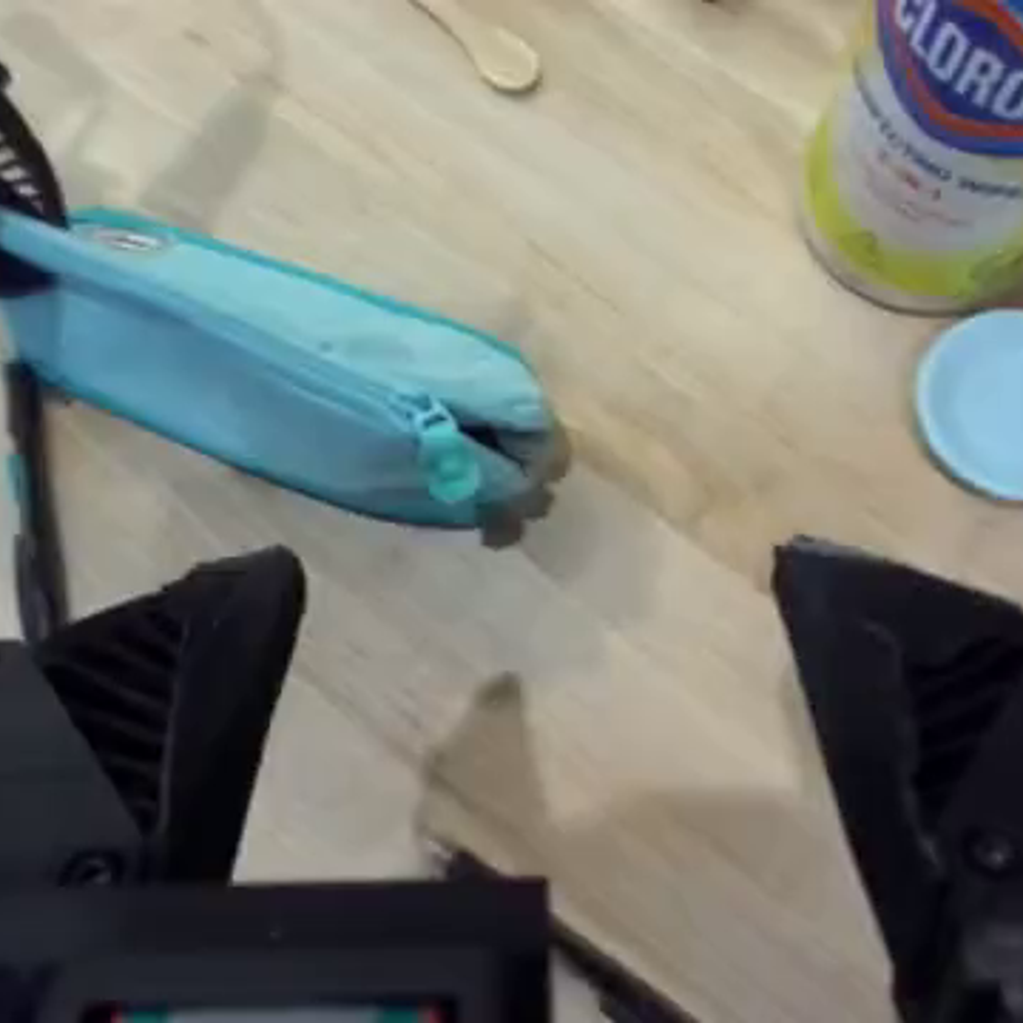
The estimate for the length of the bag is 21 centimeters.
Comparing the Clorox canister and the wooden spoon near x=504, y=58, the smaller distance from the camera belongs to the Clorox canister.
